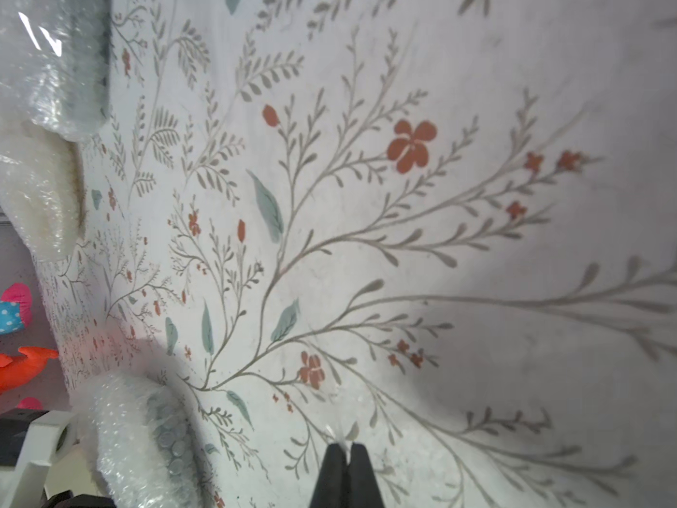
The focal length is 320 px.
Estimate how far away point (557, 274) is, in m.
0.074
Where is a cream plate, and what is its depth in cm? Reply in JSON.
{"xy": [37, 198], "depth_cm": 30.6}
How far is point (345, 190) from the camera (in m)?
0.109
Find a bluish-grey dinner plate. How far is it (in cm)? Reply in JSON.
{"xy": [173, 437], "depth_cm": 22.2}
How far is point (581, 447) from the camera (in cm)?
7.7
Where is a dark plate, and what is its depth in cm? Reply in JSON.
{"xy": [80, 66], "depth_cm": 20.6}
